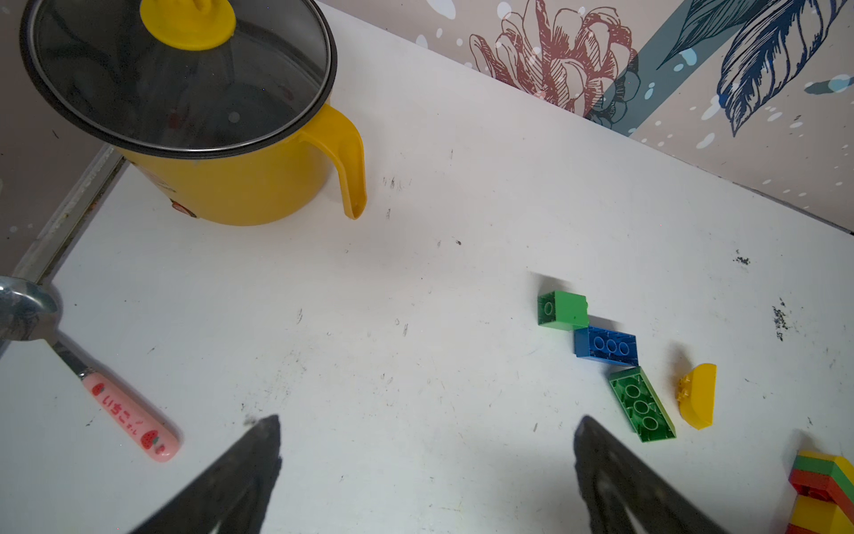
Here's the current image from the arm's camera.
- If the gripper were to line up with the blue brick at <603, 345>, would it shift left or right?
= right
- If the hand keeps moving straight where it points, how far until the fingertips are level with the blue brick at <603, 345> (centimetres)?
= 18.7
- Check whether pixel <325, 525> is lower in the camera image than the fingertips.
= yes
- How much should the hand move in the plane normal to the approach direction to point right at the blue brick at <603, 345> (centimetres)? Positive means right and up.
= 19.2, -13.4
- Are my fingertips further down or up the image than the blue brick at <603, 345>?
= down
